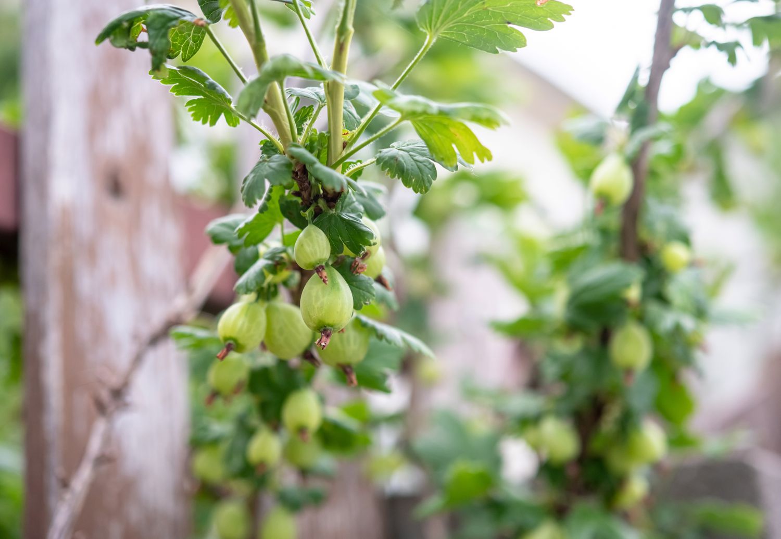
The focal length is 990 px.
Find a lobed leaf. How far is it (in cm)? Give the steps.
Position in the image: (202, 93)
Endpoints: (167, 67), (237, 124)
Apparent size = √((237 - 167)² + (124 - 67)²) = 90 px
Physical size ≈ 2.8 cm
Distance from the camera = focal length · physical size / apparent size = 990 · 2.8 / 90 = 30.8 cm
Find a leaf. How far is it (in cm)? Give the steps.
Position in the image: (154, 31)
Endpoints: (101, 30), (203, 33)
Apparent size = √((203 - 101)² + (33 - 30)²) = 102 px
Physical size ≈ 2.9 cm
Distance from the camera = focal length · physical size / apparent size = 990 · 2.9 / 102 = 28.1 cm
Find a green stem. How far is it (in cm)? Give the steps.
Position in the image: (393, 87)
Endpoints: (345, 148), (433, 37)
Apparent size = √((433 - 345)² + (148 - 37)²) = 142 px
Physical size ≈ 4.3 cm
Distance from the camera = focal length · physical size / apparent size = 990 · 4.3 / 142 = 30.0 cm
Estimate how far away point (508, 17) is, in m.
0.300
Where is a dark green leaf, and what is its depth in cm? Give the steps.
Position in the image: (279, 76)
Endpoints: (238, 97), (339, 73)
Apparent size = √((339 - 238)² + (97 - 73)²) = 104 px
Physical size ≈ 2.7 cm
Distance from the camera = focal length · physical size / apparent size = 990 · 2.7 / 104 = 25.7 cm
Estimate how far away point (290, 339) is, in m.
0.320
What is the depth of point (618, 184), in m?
0.434
